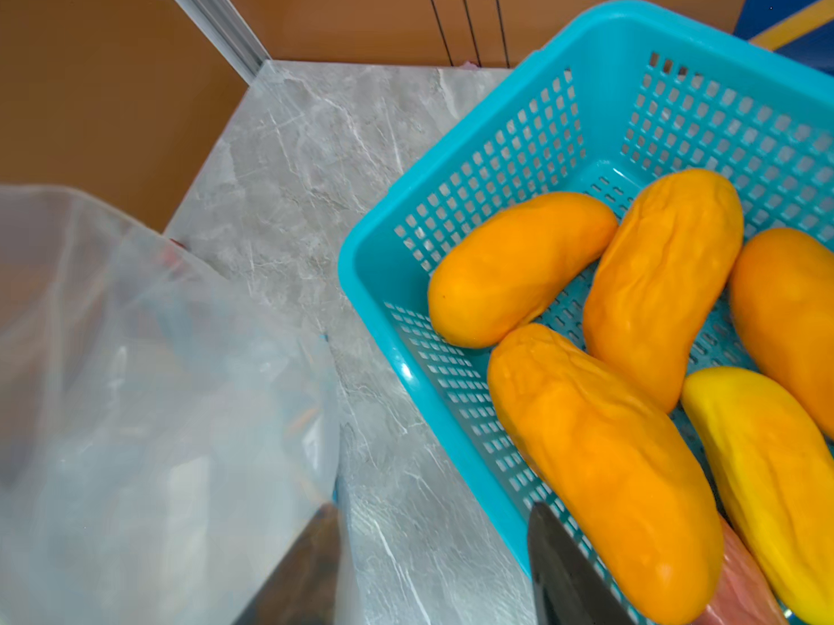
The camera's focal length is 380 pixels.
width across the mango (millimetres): 62
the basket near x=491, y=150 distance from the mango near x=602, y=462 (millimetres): 204
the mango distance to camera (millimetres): 175
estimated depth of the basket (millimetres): 278
